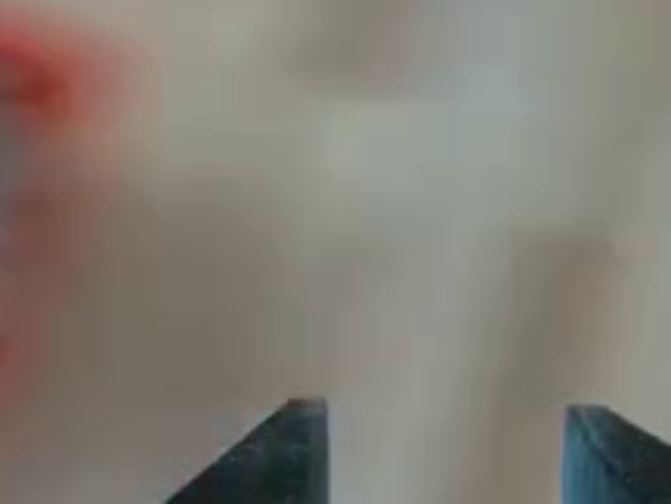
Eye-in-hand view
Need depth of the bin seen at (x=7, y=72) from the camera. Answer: 0.274 m
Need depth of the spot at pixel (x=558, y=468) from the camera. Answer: 0.279 m
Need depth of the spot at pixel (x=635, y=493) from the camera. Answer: 0.085 m
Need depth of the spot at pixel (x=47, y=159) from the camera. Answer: 0.273 m
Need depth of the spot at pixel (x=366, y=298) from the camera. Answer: 0.278 m
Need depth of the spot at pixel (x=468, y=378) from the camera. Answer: 0.278 m
